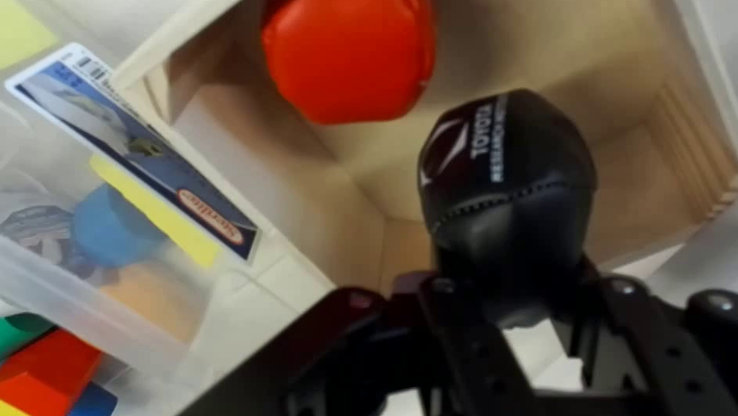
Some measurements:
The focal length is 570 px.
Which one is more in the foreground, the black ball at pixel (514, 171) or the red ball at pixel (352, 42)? The black ball.
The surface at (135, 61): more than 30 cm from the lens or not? Nope.
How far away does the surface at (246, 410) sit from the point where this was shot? Around 9.1 cm.
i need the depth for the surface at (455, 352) Around 9.7 cm.
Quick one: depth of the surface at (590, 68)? Around 20.3 cm.
